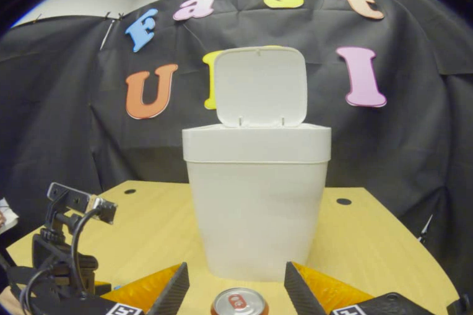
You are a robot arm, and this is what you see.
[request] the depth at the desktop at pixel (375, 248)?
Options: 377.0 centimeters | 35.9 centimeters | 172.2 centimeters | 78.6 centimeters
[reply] 35.9 centimeters
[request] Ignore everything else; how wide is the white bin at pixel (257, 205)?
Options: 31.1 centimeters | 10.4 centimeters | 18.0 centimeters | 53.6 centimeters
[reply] 18.0 centimeters
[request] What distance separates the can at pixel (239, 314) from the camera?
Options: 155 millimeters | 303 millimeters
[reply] 155 millimeters
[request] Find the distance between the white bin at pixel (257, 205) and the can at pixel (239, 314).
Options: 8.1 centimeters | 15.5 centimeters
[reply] 15.5 centimeters
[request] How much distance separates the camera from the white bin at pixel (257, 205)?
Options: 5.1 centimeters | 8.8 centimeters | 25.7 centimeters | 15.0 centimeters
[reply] 25.7 centimeters
